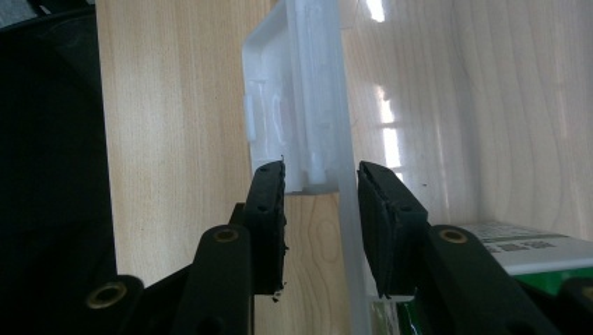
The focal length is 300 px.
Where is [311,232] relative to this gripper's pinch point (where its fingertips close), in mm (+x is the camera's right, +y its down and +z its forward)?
(0, 29, 66)

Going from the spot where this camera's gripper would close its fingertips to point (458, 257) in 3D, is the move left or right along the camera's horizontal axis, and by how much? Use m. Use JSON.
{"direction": "right", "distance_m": 0.026}

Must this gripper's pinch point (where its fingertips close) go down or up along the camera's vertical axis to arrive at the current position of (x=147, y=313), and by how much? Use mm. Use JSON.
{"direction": "down", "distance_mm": 21}

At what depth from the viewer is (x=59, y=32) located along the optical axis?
1.006 ft

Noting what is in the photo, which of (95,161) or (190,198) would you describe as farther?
(95,161)

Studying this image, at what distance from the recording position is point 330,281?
0.577ft

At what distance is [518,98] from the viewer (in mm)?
171

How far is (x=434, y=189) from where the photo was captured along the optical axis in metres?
0.173

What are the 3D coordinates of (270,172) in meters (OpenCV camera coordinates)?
(-0.008, 0.001, 0.103)

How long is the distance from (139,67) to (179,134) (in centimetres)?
5.2

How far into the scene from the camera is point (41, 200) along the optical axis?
0.796 ft

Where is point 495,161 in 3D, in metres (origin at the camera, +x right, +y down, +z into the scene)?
(0.113, -0.004, 0.170)

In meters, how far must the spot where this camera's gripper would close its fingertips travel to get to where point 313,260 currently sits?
0.079

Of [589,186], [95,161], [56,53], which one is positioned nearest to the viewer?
[589,186]

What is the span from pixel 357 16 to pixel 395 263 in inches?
6.13

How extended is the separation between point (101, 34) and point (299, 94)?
0.593 ft

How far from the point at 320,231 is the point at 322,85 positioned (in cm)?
11.0

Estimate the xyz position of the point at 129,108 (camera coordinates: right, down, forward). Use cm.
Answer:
(-10.5, -3.8, 19.1)

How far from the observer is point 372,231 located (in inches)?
3.49

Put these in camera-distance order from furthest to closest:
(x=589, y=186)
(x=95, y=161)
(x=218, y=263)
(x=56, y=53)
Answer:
1. (x=56, y=53)
2. (x=95, y=161)
3. (x=589, y=186)
4. (x=218, y=263)

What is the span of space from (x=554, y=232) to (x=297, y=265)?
0.473ft

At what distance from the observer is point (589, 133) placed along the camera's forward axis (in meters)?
0.167

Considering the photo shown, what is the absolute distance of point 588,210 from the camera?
0.165 metres

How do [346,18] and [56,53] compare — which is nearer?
[346,18]

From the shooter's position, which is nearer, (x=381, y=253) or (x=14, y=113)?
(x=381, y=253)

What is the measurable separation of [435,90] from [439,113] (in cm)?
1.4

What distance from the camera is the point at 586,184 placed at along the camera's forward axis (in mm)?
166
